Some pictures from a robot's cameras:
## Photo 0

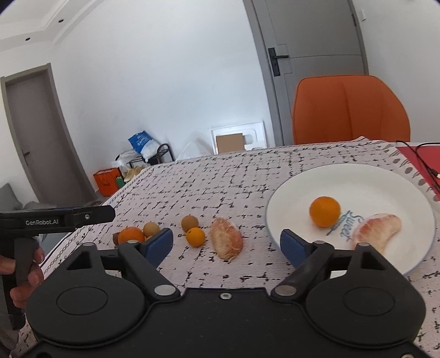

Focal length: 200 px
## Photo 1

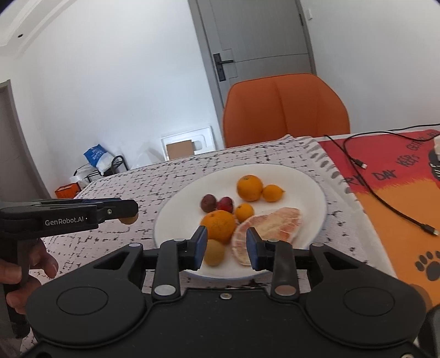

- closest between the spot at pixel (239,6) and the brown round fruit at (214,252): the brown round fruit at (214,252)
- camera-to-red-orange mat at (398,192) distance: 0.23 metres
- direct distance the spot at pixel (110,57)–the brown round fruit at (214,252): 1.99 metres
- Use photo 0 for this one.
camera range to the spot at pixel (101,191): 2.40 metres
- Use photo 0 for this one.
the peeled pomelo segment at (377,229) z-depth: 0.17 metres
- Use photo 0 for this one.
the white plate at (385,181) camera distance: 0.22 metres
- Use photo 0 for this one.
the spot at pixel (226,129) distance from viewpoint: 1.74 metres
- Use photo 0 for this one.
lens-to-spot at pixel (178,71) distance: 1.59 metres
